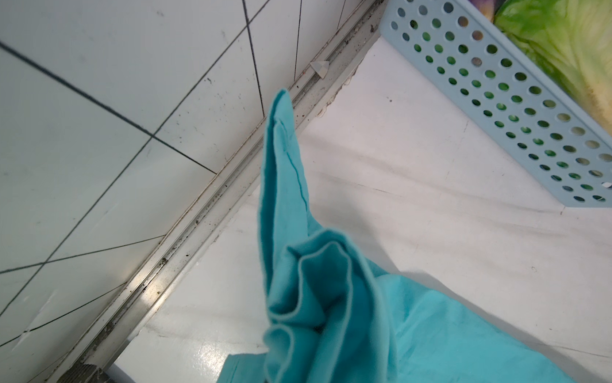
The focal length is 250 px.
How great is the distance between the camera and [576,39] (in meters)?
0.18

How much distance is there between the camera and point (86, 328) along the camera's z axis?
24.4cm

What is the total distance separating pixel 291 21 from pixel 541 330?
36.4 cm

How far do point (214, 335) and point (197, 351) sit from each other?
1.9 cm

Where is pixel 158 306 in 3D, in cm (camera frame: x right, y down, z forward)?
(-13.2, 9.7, 21.7)

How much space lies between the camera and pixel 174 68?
122 mm

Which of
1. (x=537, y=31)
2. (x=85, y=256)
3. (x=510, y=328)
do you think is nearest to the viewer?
(x=85, y=256)

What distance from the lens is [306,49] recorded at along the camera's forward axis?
10.14 inches

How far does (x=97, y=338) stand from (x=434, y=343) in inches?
13.24

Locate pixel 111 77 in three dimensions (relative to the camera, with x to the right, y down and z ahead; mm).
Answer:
(-76, -42, 97)

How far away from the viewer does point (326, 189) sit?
238 mm

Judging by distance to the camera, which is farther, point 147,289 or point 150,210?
point 147,289

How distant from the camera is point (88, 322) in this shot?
0.24 metres

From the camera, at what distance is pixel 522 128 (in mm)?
225

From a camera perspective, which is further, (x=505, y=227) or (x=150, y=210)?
(x=505, y=227)

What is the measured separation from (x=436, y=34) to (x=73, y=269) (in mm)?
318

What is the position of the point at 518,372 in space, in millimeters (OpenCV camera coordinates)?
(195, 156, 223)

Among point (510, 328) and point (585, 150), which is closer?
point (585, 150)

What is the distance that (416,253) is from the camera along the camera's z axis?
0.24 meters

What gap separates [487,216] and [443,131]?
0.09 m

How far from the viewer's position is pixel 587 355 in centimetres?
25.4

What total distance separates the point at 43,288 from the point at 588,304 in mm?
472

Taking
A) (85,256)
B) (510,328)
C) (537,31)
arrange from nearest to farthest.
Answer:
(85,256) < (537,31) < (510,328)
